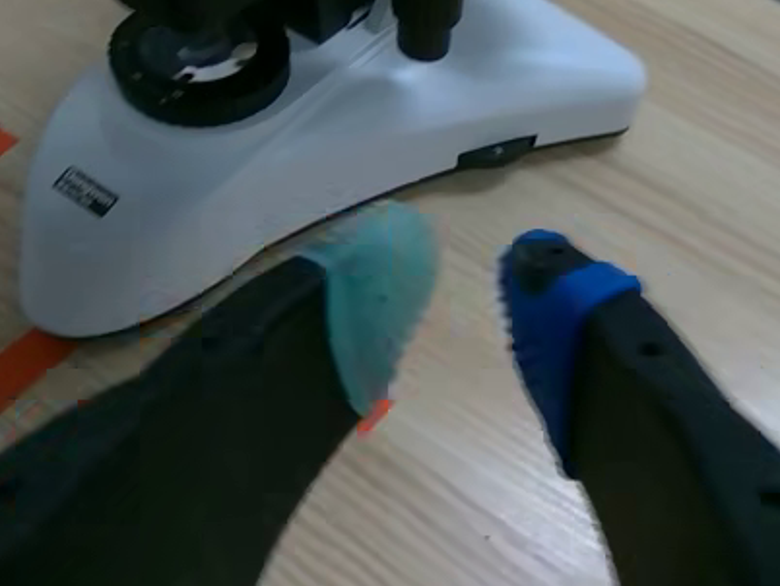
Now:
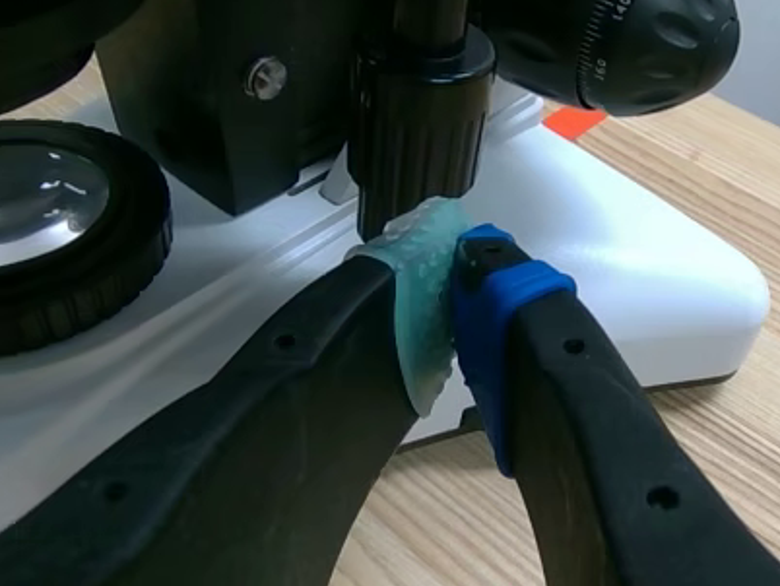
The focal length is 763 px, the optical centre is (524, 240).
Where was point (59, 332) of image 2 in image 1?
[247, 113]
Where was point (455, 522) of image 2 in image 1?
[457, 223]
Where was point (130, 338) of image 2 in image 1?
[280, 116]
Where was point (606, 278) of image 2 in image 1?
[539, 71]
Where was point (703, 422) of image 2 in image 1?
[607, 162]
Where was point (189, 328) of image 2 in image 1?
[308, 110]
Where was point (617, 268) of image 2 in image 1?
[546, 65]
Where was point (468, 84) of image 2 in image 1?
out of view
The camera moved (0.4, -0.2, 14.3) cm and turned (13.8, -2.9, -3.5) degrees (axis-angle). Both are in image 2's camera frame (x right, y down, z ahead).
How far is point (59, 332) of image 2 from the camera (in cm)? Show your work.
Same point in image 1: (247, 113)
Lens distortion: small
Corrected for the turn = (247, 113) rotated by (-13.8, 2.9, 3.5) degrees = (296, 284)
Parallax in x = 296 - 59 = 237 px
Pixels from centre = 296 - 524 = -228 px
Depth = (focal length * move right - pixels from centre * move ahead) / parallax = (763 * 0.4 - (-228) * 14.3) / 237 = (305.2 - (-3260.4)) / 237 = 3565.6 / 237 = 15.0 cm
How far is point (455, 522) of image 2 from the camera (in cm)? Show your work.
Same point in image 1: (457, 223)
Lens distortion: small
Corrected for the turn = (457, 223) rotated by (-13.8, 2.9, 3.5) degrees = (490, 406)
Parallax in y = 406 - 522 = -116 px
Pixels from centre = 406 - 240 = 166 px
Depth = (focal length * move down - pixels from centre * move ahead) / parallax = (763 * (-0.2) - 166 * 14.3) / (-116) = (-152.6 - 2373.8) / (-116) = -2526.4 / (-116) = 21.8 cm
